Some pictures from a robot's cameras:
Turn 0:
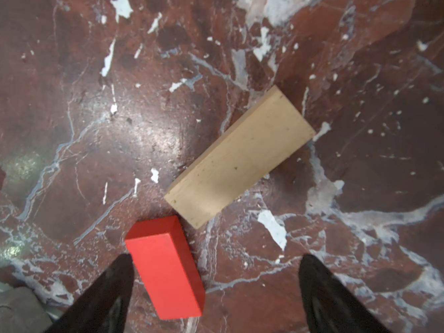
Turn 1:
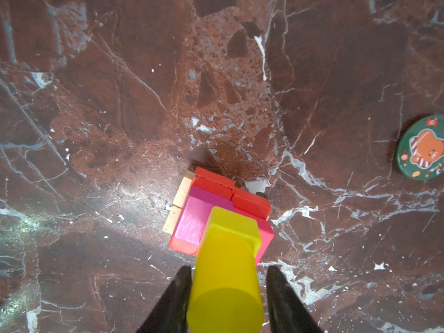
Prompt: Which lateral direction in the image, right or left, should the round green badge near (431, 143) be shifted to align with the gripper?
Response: left

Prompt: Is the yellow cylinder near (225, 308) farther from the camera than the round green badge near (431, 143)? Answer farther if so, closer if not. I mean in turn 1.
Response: closer

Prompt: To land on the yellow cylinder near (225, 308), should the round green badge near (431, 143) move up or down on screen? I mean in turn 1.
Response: down

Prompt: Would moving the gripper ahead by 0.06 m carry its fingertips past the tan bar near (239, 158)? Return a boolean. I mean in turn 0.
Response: true

